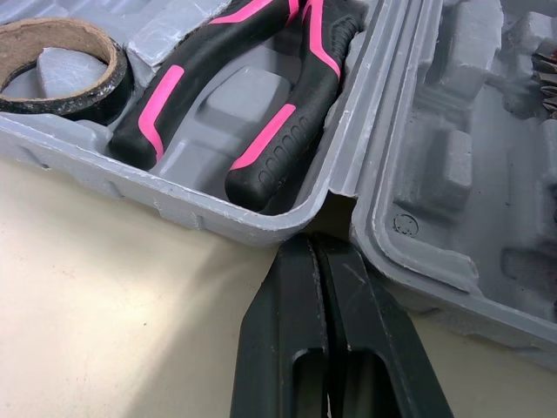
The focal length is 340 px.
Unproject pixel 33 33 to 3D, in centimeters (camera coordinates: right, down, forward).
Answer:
(-7.6, -5.4, 10.4)

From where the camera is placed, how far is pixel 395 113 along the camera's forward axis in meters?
0.10

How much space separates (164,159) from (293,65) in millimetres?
63

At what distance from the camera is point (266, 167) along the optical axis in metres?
0.08

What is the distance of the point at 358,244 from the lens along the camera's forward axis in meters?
0.07

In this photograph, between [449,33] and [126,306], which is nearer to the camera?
[126,306]

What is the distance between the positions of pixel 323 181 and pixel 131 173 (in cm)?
4.3

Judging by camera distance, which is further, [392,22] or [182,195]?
[392,22]

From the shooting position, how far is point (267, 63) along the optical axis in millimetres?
128

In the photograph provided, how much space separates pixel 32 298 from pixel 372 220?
0.297 ft

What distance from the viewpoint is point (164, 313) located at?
0.304 feet

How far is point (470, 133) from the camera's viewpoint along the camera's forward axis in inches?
5.04

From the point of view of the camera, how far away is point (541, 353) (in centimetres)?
8.1

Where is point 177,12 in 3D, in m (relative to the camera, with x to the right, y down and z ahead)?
(-0.034, -0.066, 0.114)

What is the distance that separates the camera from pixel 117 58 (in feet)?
0.33

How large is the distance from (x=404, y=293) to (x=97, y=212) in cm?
8.9

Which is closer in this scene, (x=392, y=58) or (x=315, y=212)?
(x=315, y=212)

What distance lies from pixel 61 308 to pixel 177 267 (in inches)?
1.23

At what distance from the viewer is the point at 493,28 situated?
138mm

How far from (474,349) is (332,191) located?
62 millimetres

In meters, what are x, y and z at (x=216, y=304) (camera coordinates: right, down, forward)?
(-0.018, 0.027, 0.095)
